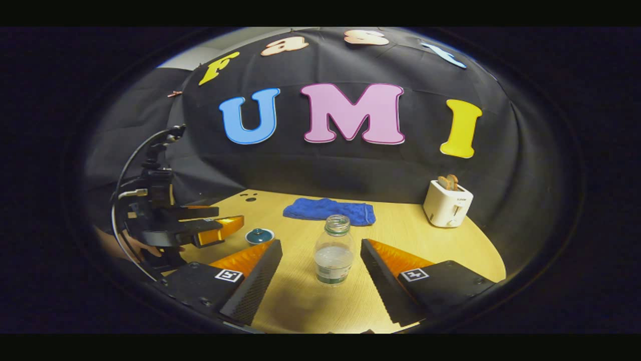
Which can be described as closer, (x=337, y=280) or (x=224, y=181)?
(x=337, y=280)

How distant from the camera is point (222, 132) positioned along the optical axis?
0.612 meters

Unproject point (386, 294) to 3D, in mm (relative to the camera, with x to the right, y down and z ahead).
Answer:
(43, 76, 68)

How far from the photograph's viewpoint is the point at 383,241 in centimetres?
43.6

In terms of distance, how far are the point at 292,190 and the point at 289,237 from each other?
37.9 centimetres

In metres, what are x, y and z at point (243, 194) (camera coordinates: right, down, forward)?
(-0.467, 0.015, 0.825)

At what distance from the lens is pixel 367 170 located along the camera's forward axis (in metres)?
0.635

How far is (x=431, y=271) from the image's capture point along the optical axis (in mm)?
61

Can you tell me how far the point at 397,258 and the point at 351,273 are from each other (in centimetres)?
27.5

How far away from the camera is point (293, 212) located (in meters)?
0.629

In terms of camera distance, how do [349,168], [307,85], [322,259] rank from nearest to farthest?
1. [322,259]
2. [307,85]
3. [349,168]

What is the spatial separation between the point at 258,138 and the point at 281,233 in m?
0.503

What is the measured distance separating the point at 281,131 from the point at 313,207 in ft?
1.369

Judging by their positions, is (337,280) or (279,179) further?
(279,179)

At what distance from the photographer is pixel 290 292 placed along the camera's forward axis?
257mm

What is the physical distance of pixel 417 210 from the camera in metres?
0.601

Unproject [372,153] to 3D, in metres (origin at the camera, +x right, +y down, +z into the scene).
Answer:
(0.212, -0.182, 0.583)

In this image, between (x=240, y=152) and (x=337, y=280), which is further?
(x=240, y=152)

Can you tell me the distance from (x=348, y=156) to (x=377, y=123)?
0.206 m

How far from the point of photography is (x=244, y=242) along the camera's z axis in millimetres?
439

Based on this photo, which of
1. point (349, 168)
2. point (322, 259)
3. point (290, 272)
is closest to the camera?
point (322, 259)

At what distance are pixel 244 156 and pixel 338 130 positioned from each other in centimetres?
50.4

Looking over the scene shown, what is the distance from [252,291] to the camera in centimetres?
6.2
